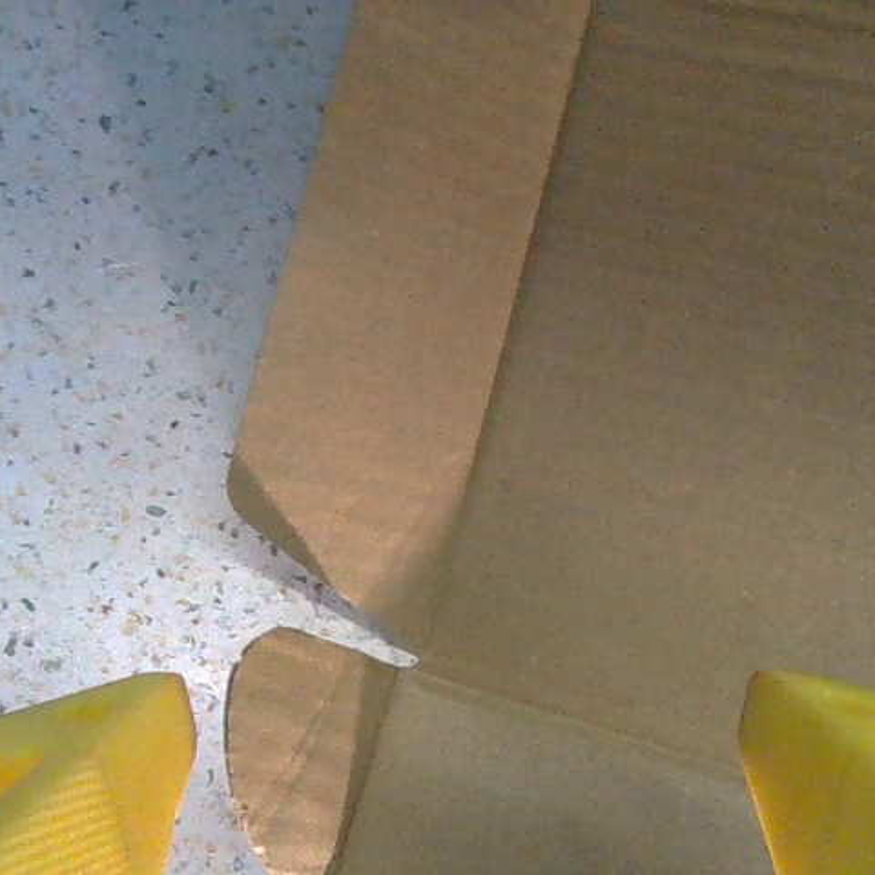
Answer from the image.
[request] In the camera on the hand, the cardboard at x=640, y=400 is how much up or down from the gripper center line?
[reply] Up 1.5 centimeters
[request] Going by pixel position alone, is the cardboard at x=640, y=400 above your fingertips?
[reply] Yes
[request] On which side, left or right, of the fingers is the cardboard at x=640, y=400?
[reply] Right
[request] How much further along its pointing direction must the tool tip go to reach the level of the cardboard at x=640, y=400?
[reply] Approx. 7.0 centimeters
